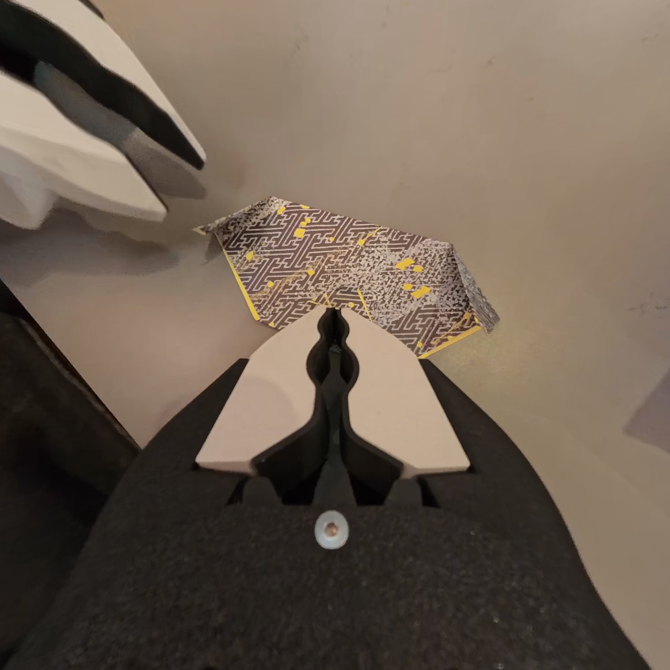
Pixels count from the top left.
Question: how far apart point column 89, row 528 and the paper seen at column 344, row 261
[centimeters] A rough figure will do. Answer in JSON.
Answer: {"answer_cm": 18}

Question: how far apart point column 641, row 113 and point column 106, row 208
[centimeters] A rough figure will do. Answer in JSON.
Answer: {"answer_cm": 27}

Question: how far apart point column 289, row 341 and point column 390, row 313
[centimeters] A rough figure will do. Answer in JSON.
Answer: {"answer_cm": 6}

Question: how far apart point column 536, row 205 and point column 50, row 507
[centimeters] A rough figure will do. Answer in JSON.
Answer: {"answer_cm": 29}

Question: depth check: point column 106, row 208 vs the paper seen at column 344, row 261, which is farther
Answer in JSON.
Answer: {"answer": "paper seen at column 344, row 261"}

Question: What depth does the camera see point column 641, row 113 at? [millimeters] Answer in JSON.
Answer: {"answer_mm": 155}

